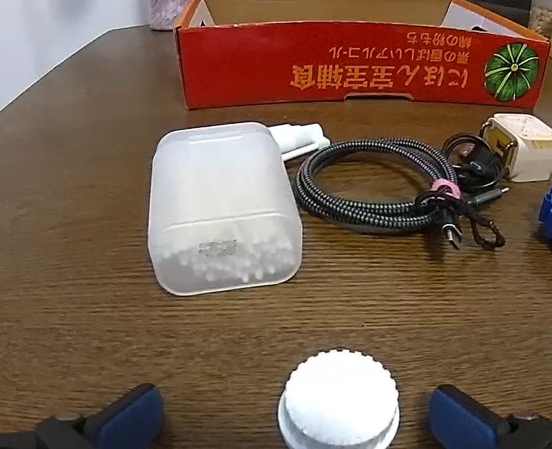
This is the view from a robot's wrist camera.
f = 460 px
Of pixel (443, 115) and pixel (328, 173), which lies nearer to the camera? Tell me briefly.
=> Between pixel (328, 173) and pixel (443, 115), the nearer to the camera turns out to be pixel (328, 173).
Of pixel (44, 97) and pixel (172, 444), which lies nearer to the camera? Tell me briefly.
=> Between pixel (172, 444) and pixel (44, 97), the nearer to the camera turns out to be pixel (172, 444).
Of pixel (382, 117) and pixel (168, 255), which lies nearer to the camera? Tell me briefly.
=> Between pixel (168, 255) and pixel (382, 117), the nearer to the camera turns out to be pixel (168, 255).
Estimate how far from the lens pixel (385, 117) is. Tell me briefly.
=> Pixel (385, 117) appears at a camera distance of 13.9 in.
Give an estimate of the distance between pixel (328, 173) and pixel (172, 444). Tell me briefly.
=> The distance of pixel (328, 173) from pixel (172, 444) is about 7.4 in.
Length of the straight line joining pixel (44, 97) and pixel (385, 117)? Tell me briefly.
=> From pixel (44, 97) to pixel (385, 117) it is 13.9 in.
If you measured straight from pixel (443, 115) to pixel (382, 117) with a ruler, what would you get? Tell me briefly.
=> distance from pixel (443, 115) to pixel (382, 117) is roughly 2.2 in
